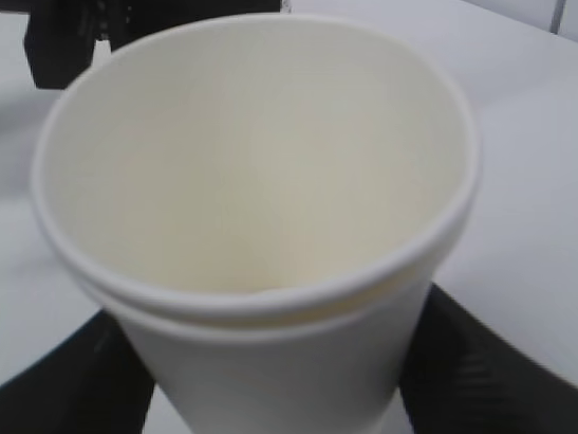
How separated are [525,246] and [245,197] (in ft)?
0.542

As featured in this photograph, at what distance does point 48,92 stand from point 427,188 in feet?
1.288

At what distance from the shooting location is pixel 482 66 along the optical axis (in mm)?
383

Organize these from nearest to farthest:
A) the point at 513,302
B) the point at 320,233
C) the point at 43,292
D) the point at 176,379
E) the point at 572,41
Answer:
the point at 176,379 < the point at 320,233 < the point at 513,302 < the point at 43,292 < the point at 572,41

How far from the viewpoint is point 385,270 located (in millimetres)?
70

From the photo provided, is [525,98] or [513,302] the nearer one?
[513,302]

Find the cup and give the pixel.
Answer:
(259, 176)

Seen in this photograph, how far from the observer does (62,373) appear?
3.16 inches

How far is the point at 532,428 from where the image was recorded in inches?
2.60

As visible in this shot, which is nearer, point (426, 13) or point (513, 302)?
point (513, 302)

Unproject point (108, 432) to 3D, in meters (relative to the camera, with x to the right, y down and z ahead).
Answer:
(-0.030, 0.036, 0.088)

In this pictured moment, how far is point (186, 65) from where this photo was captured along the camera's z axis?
113mm

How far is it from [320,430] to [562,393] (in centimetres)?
4.6

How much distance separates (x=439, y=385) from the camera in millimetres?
96

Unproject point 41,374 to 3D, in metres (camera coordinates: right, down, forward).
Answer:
(-0.038, 0.024, 0.080)

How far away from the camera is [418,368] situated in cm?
10.6

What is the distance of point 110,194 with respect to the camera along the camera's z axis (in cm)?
10.5

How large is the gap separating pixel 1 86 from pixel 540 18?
0.444 m
